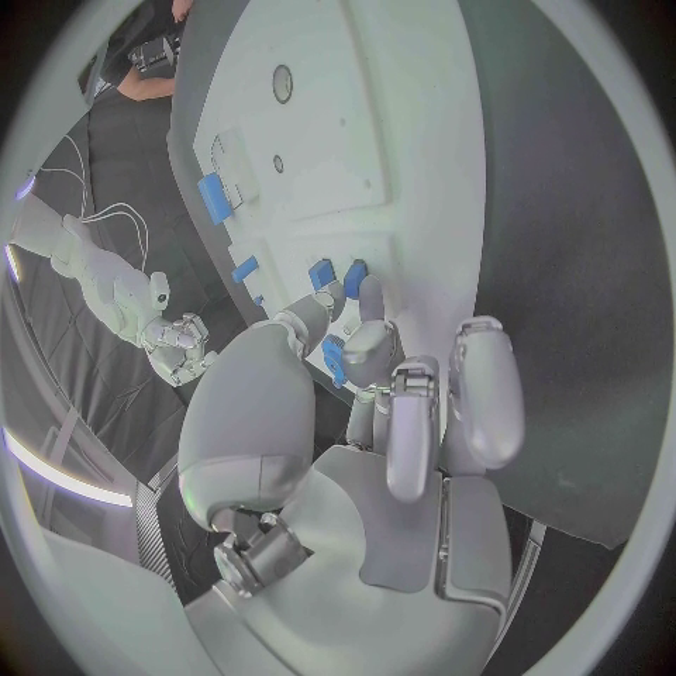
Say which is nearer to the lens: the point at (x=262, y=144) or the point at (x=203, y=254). the point at (x=262, y=144)
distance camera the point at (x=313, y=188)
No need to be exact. 12 cm
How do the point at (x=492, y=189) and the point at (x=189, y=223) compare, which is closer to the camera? the point at (x=492, y=189)
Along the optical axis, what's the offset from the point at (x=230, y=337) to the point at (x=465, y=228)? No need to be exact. -109 cm
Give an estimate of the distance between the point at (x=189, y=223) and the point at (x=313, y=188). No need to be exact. 109 cm
